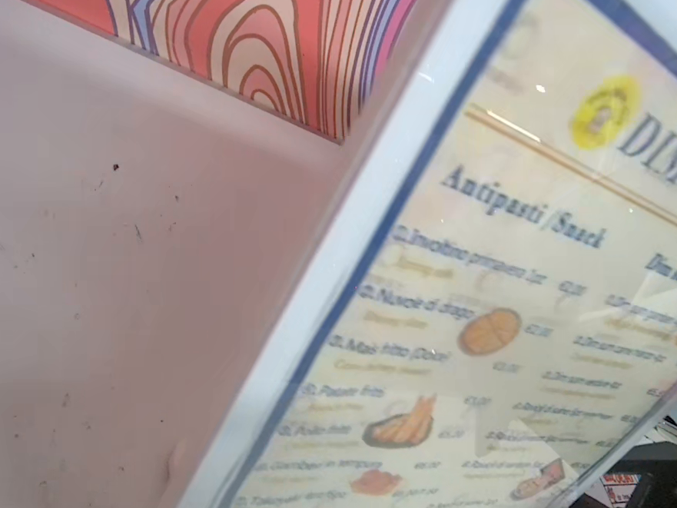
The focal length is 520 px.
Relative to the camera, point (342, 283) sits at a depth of 5 in.
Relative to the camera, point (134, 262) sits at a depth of 14 in.
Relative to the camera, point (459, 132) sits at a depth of 5 in.
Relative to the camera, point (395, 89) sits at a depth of 4 in.
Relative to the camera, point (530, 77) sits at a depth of 5 in.
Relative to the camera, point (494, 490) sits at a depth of 10 in.
